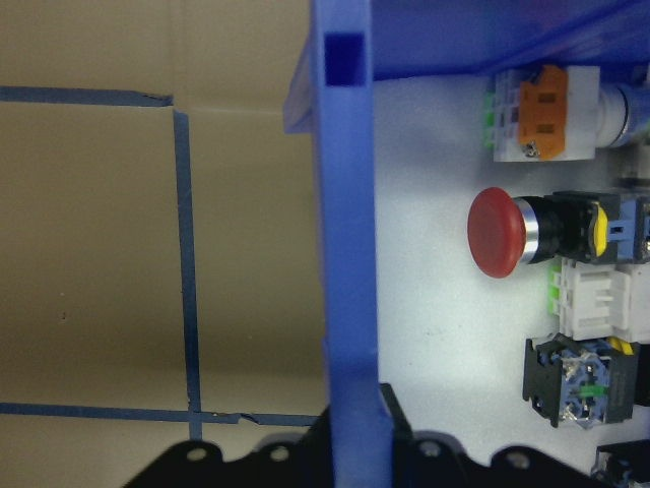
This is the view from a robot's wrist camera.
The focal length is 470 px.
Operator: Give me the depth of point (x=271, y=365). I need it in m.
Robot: roughly 0.362m
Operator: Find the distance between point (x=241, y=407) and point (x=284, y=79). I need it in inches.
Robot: roughly 9.8in
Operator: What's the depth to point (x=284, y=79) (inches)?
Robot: roughly 12.3in
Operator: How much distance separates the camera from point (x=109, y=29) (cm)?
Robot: roughly 30.9cm
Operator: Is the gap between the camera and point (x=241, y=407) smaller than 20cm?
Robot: nope
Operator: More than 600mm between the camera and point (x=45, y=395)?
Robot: nope
